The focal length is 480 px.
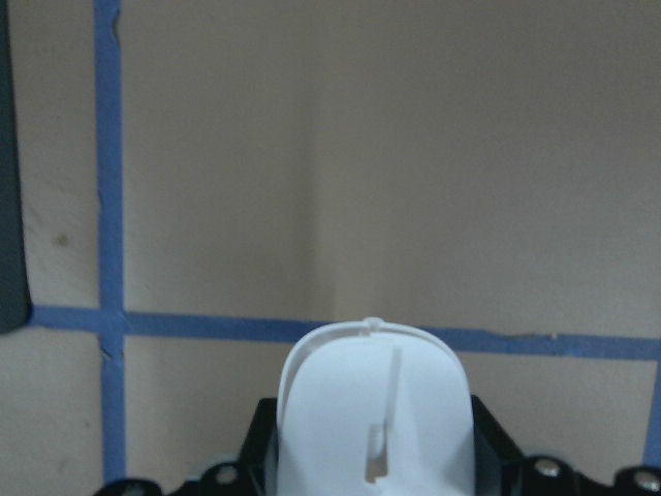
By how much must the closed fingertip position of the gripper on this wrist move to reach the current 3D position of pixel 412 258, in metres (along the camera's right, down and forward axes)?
(0.022, -0.053, 0.041)

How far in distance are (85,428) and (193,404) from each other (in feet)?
0.157

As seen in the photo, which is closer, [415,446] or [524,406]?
[415,446]

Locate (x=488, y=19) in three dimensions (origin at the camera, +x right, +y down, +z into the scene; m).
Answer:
(0.061, -0.090, 0.189)

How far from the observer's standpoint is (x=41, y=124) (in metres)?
0.187

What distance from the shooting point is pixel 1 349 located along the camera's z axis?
0.654 ft

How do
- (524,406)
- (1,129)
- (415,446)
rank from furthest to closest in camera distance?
(524,406), (1,129), (415,446)

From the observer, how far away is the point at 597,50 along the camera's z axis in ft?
0.630

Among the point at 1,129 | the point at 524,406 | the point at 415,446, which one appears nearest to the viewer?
the point at 415,446

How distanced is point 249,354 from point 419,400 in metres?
0.090

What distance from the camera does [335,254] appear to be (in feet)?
0.654

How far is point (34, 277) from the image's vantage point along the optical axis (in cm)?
19.6

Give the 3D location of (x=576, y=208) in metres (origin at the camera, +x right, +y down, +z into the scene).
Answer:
(0.102, -0.017, 0.201)

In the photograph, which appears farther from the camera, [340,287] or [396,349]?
[340,287]

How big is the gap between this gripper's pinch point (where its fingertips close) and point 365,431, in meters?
0.025

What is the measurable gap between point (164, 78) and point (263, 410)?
0.130 meters

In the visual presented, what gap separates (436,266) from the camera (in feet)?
0.662

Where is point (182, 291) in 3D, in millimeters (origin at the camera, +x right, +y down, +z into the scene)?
(-62, 18, 199)

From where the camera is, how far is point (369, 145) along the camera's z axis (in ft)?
0.635

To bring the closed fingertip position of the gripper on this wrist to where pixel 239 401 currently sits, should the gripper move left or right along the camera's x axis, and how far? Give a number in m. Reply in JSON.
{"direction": "left", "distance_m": 0.052}

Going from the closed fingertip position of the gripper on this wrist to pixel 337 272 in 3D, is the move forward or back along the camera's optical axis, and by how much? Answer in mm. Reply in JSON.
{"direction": "forward", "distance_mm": 40}

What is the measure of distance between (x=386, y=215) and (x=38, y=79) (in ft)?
0.479

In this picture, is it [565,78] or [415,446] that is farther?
[565,78]

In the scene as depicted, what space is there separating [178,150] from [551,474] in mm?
165

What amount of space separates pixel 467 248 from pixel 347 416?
9.6 centimetres

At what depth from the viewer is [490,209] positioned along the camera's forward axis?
0.199 meters

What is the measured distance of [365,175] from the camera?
0.640 feet
